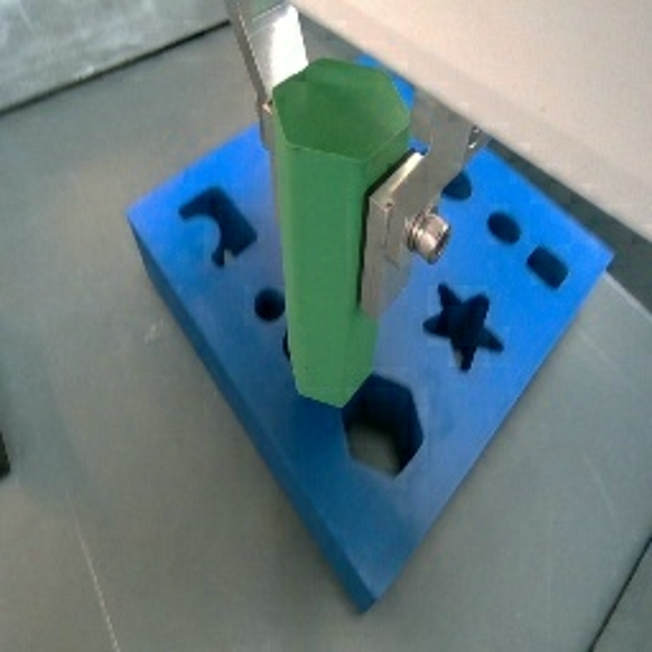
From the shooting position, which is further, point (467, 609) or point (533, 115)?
point (467, 609)

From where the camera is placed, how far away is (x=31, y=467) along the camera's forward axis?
23.3 cm

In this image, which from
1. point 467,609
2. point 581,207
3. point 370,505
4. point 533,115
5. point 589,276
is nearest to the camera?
point 533,115

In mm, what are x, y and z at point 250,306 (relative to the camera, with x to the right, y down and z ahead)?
(-39, -8, 228)

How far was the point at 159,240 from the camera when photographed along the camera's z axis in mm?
246

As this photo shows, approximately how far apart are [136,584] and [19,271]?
201mm

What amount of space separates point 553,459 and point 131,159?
1.221 feet

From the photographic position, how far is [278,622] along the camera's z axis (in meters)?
0.205

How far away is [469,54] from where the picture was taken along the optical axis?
71 mm

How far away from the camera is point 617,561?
8.81 inches

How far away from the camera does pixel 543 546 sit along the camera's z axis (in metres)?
0.226

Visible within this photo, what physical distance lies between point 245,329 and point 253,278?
0.090ft

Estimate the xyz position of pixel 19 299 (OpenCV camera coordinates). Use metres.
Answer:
(-0.215, -0.014, 0.282)

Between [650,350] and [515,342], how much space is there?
14.2cm

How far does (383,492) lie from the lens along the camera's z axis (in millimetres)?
187

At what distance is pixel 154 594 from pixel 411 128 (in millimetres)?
210

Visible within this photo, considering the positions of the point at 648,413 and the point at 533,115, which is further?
the point at 648,413

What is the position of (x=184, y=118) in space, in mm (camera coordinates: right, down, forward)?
(-127, -148, 374)

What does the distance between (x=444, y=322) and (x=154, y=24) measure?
38.1cm

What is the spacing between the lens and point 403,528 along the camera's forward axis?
18.1 cm

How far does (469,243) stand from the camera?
0.839 feet

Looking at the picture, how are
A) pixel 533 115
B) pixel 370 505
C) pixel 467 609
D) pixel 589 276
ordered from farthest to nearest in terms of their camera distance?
pixel 589 276
pixel 467 609
pixel 370 505
pixel 533 115
